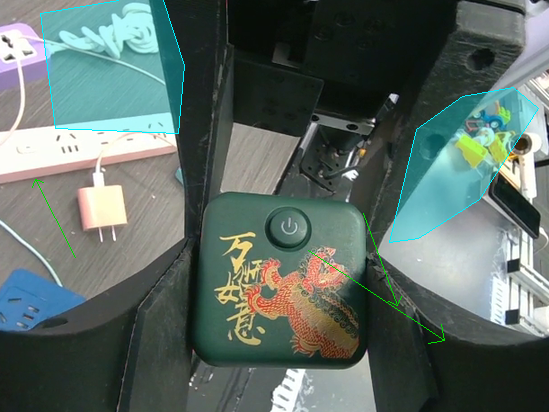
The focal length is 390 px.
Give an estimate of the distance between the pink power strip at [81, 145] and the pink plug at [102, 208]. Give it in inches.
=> About 2.9 in, straight-line.
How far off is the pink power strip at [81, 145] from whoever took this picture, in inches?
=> The pink power strip at [81, 145] sits about 16.6 in away.
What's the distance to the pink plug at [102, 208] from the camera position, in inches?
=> 16.0 in from the camera.
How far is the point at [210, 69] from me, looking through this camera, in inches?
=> Somewhere near 4.8 in.
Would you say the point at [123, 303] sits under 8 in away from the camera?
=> yes
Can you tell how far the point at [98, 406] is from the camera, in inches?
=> Looks like 2.5 in.
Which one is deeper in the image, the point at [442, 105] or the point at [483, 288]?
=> The point at [483, 288] sits farther back.
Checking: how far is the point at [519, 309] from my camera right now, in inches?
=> 29.6 in, roughly.
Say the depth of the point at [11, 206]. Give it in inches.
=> Close to 15.5 in.
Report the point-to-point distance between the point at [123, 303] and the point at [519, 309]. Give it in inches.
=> I get 34.2 in.
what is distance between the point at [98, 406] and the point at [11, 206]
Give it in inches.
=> About 16.0 in.
